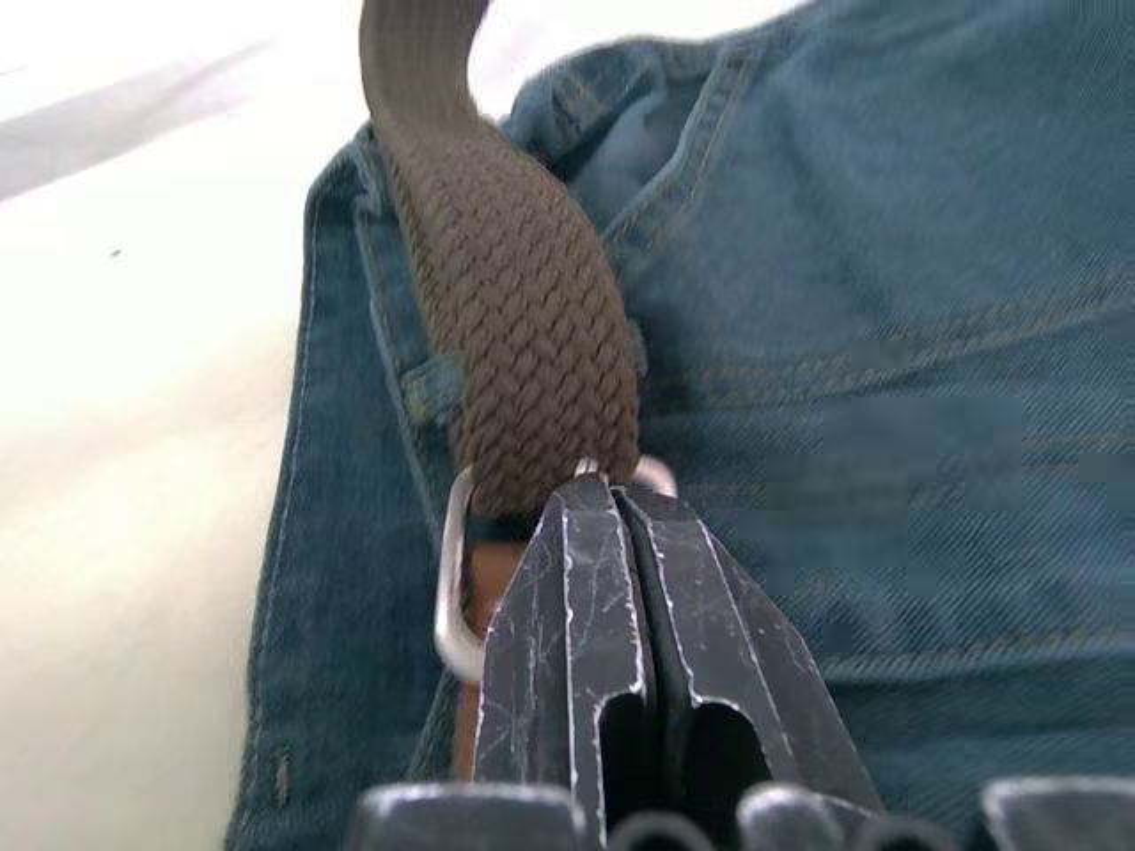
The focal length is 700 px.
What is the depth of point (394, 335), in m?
0.162
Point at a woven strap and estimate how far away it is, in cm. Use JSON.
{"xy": [513, 318], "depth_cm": 11.2}
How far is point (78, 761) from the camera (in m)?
0.127
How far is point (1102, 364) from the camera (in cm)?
14.7
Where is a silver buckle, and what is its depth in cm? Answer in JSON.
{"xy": [454, 594], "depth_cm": 10.5}
